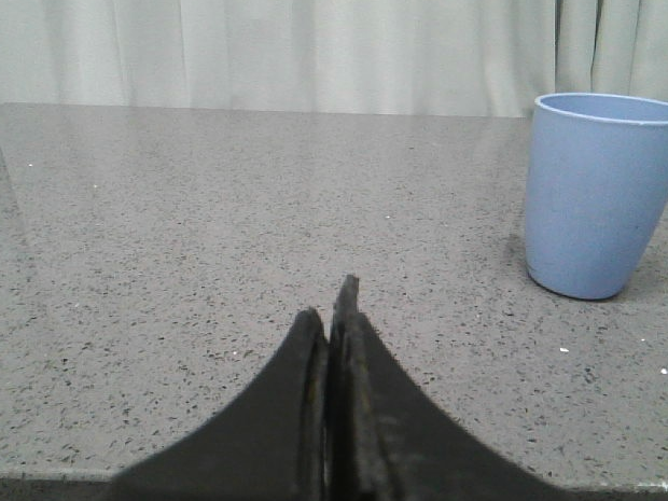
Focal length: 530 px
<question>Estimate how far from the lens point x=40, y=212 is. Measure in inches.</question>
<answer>16.0</answer>
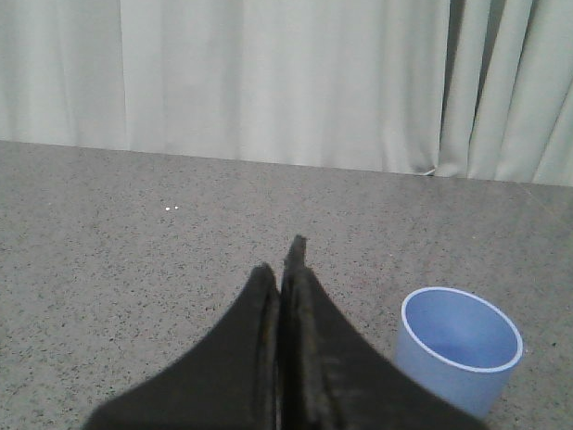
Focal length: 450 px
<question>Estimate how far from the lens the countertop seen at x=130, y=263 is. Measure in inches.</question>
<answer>20.0</answer>
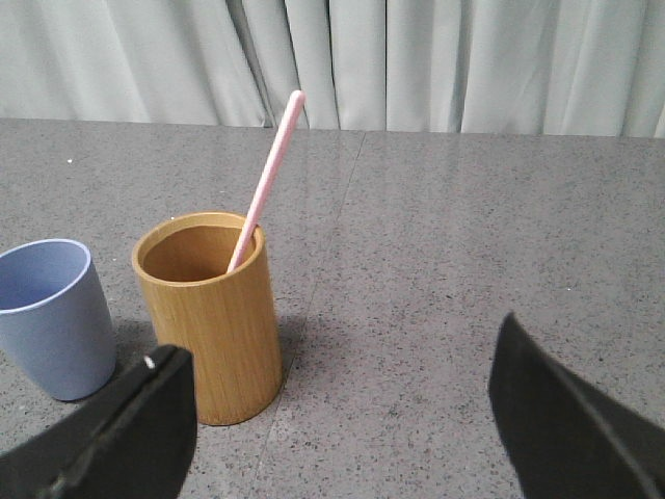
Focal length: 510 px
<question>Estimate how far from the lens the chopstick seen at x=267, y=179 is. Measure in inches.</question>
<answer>12.6</answer>
